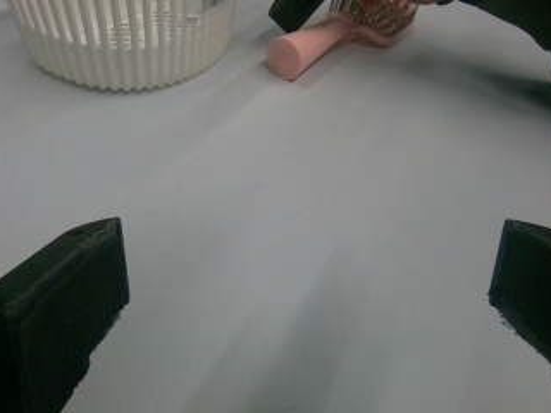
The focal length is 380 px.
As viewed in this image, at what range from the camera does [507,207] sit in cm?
23.7

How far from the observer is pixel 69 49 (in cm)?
21.3

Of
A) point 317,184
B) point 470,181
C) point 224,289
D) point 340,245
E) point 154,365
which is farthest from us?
point 470,181

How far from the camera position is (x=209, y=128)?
0.23 meters

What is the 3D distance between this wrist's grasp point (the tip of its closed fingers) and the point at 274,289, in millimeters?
65

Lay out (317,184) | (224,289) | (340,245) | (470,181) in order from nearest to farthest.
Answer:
(224,289) < (340,245) < (317,184) < (470,181)

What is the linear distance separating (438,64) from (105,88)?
0.970ft

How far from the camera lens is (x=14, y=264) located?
155 millimetres

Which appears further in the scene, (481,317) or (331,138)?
(331,138)

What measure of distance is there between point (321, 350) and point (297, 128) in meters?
0.15

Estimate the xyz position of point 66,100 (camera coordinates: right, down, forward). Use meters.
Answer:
(-0.128, -0.065, 0.227)

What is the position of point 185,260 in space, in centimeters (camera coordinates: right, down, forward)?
(-4.1, 2.5, 17.1)

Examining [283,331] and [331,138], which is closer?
[283,331]

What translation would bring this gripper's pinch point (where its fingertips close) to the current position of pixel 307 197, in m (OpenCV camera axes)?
(0.008, -0.013, 0.098)

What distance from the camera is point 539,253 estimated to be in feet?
0.25

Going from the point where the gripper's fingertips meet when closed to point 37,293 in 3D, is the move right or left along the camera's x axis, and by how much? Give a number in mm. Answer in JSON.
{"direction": "left", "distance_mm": 47}

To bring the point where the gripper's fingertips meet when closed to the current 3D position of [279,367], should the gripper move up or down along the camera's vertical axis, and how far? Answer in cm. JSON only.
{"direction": "down", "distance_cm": 5.6}

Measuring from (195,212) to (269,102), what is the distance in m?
0.11

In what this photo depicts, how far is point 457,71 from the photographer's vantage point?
354 mm

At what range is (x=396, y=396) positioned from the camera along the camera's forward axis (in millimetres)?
149

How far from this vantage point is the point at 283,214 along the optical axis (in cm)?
20.0

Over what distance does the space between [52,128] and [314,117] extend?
16.3 centimetres

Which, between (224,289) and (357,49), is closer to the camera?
(224,289)

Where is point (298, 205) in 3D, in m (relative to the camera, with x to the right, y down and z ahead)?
(0.013, 0.000, 0.206)

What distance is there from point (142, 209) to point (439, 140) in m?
0.21

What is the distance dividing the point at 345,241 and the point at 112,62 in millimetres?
169

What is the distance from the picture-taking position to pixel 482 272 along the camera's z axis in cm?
19.9
